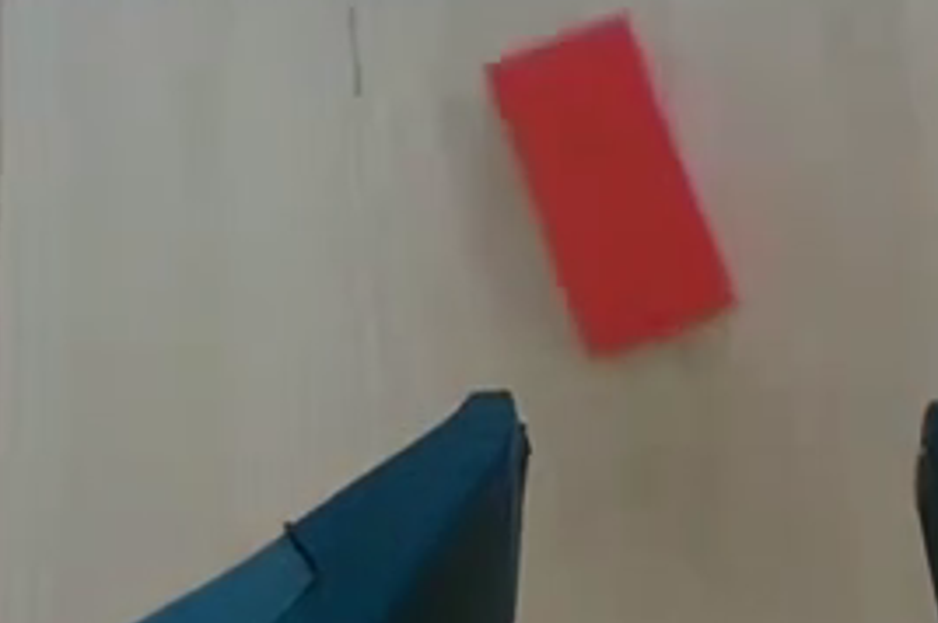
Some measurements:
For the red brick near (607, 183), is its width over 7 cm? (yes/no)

No

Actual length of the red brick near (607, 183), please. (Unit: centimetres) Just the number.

6.4

